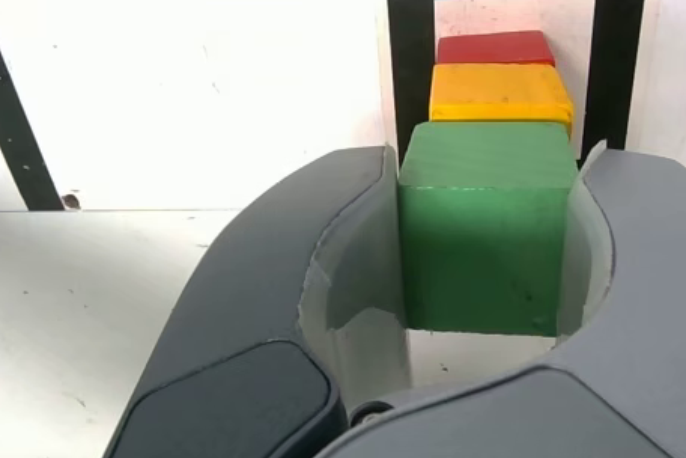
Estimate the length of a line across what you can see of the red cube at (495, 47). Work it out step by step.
Real size ≈ 4.0 cm
Edge pixels: (438, 46), (548, 48)
Size in pixels = √((548 - 438)² + (48 - 46)²) = 110 px
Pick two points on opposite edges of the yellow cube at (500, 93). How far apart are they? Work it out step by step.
Real size ≈ 3.9 cm
Edge pixels: (432, 88), (570, 99)
Size in pixels = √((570 - 432)² + (99 - 88)²) = 138 px
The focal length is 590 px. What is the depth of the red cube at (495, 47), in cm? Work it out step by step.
Depth = focal length · real size / size in pixels = 590 · 4.0 / 110 = 21.5 cm
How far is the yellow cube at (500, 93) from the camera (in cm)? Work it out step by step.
Depth = focal length · real size / size in pixels = 590 · 3.9 / 138 = 16.7 cm
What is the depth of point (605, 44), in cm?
22.9
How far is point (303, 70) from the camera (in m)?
0.245
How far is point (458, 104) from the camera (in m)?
0.160
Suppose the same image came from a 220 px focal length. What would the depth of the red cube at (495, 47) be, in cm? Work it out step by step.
Depth = focal length · real size / size in pixels = 220 · 4.0 / 110 = 8.0 cm
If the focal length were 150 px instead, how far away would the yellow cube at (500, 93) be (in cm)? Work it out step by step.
Depth = focal length · real size / size in pixels = 150 · 3.9 / 138 = 4.2 cm
